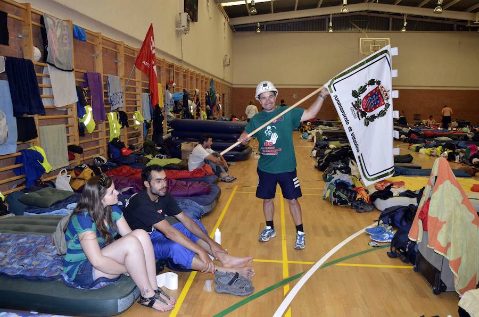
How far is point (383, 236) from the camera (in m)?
4.727
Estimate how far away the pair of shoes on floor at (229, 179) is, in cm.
807.8
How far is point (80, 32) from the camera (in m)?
6.301
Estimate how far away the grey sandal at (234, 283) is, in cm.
340.2
